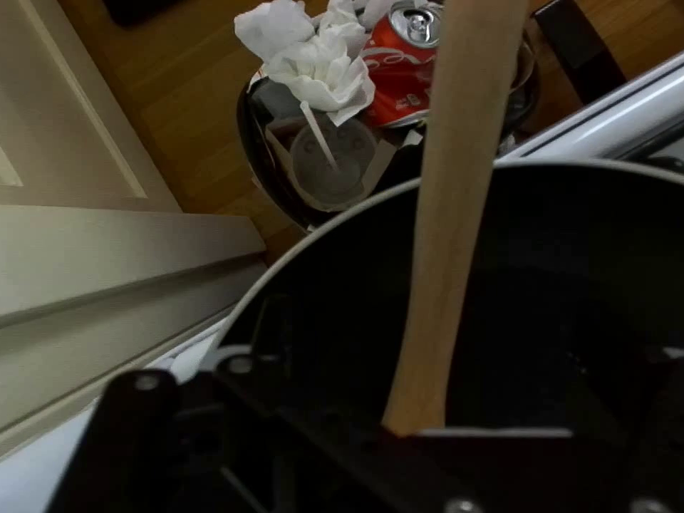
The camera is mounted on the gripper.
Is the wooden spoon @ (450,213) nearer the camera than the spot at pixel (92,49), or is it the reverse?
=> The wooden spoon @ (450,213)
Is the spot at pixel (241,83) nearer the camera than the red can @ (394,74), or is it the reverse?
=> The red can @ (394,74)
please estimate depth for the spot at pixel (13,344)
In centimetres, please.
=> 36.0 cm
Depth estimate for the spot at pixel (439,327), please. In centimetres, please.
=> 17.2 cm
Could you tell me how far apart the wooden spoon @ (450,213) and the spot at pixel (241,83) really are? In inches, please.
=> 42.7 in
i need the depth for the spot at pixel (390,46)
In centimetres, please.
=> 44.6 cm
